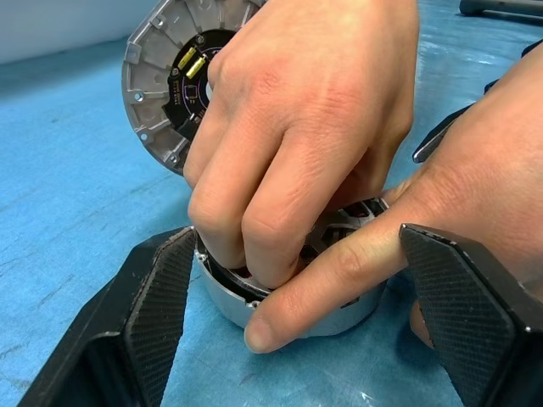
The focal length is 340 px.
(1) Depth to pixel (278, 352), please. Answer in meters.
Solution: around 0.136 meters
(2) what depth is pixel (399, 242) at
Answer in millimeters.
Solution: around 103 millimeters
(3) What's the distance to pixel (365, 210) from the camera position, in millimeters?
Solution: around 143 millimeters
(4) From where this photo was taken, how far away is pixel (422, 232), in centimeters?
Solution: around 9.3 centimeters
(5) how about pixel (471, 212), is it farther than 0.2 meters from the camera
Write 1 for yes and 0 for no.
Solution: 0
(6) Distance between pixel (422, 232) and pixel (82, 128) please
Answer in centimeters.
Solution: around 27.7 centimeters
